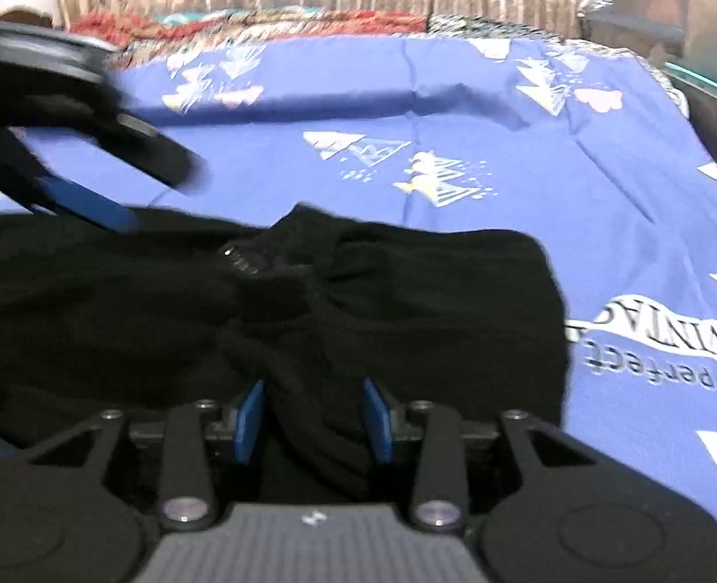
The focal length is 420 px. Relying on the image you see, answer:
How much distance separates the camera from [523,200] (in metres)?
0.379

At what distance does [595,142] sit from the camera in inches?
20.97

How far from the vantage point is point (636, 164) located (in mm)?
464

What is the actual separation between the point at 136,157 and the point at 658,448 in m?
0.279

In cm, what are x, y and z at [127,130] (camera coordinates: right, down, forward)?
(-8.6, -6.2, 14.0)

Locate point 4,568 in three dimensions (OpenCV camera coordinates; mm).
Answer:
(-44, 36, 32)

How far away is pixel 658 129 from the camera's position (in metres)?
0.528

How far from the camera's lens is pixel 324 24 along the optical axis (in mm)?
848

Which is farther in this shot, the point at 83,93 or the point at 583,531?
the point at 83,93

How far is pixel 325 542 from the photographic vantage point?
52 millimetres

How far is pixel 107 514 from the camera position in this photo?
0.162 feet

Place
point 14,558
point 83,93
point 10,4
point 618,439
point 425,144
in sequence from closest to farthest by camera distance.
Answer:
point 14,558, point 83,93, point 618,439, point 425,144, point 10,4

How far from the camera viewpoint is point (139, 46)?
851 millimetres

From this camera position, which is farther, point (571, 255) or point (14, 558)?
point (571, 255)

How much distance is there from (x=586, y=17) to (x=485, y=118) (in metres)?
0.915

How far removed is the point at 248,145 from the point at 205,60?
1.086ft

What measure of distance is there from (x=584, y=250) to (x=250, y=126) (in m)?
0.503
